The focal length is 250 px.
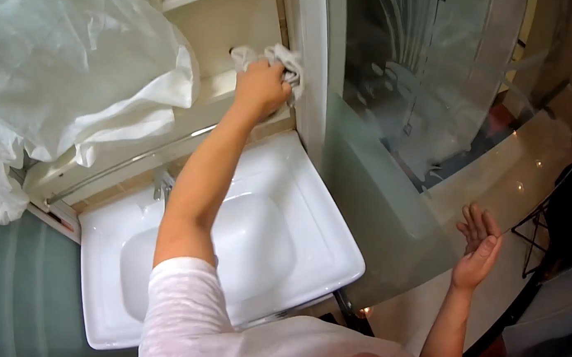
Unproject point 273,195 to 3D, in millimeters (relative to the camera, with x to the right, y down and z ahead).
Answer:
(-38, 49, 751)

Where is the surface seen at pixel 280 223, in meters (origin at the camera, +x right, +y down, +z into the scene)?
(-0.015, 0.127, 0.710)

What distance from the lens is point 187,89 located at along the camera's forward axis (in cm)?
44.3

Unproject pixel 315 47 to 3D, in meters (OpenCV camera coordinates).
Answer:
(0.073, -0.292, 0.509)

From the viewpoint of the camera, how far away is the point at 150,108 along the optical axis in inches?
16.59

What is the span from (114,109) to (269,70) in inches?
11.97

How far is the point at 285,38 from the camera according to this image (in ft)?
1.720

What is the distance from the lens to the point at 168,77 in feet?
1.354

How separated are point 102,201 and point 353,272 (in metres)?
0.768

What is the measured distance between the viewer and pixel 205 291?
242 millimetres

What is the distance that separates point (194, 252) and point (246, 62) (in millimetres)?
358

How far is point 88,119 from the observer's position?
14.86 inches

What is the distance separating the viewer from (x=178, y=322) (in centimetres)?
19.0

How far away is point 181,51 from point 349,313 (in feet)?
4.516

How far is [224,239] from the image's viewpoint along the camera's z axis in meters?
0.777

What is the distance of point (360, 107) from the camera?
508mm
